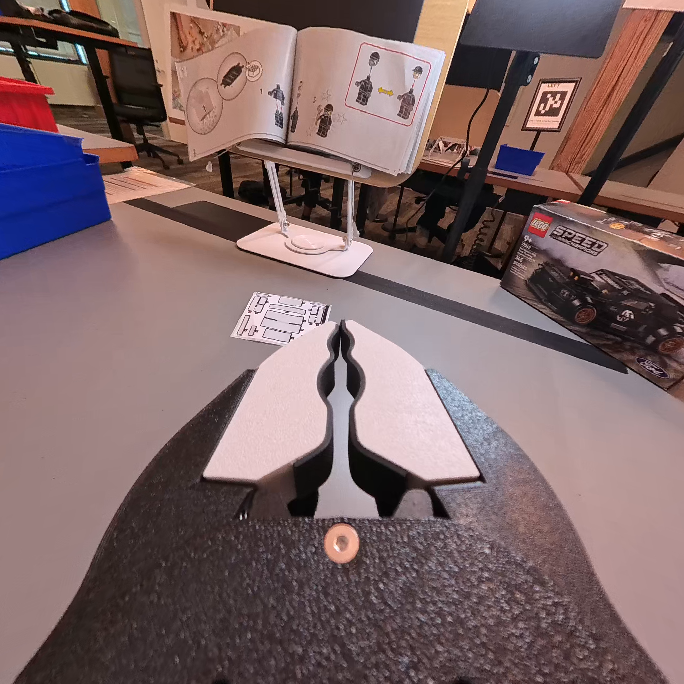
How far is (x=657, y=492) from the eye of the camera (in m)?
0.251

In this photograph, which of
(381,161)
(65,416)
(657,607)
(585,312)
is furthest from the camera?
(585,312)

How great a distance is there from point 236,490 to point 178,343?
0.300 metres

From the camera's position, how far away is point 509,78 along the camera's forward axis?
433mm

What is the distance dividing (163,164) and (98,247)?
13.606ft

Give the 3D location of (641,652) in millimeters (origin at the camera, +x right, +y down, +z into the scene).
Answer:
(44, 45, 42)

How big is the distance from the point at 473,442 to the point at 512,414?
10.75 inches

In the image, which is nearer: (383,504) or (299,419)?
(299,419)

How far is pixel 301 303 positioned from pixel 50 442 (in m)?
0.272

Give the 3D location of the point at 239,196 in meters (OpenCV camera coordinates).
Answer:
(-1.060, -1.506, 2.969)

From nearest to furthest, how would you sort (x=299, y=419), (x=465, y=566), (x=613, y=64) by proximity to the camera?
1. (x=465, y=566)
2. (x=299, y=419)
3. (x=613, y=64)

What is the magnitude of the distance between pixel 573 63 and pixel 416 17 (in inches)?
181.70

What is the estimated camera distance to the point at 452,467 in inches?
2.59

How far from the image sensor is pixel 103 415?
0.791 ft

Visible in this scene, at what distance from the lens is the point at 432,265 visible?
1.848 ft

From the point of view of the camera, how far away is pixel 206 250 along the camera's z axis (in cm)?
49.1

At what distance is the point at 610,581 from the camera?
196 millimetres

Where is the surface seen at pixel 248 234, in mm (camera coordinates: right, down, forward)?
(-185, -213, 568)

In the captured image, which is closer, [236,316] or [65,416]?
[65,416]

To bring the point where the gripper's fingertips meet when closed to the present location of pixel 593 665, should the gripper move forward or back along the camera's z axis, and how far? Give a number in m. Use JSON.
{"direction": "back", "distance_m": 0.107}

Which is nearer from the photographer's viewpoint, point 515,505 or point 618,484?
point 515,505

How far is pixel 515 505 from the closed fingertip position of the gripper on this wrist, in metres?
0.102

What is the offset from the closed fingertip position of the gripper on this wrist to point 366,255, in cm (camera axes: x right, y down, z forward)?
(4.7, -15.9, 40.9)

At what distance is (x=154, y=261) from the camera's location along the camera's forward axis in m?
0.444

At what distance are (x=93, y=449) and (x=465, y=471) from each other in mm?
272

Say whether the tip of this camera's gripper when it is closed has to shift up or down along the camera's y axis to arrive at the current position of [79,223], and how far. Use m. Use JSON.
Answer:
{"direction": "up", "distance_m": 0.191}

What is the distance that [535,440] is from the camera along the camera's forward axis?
277 mm
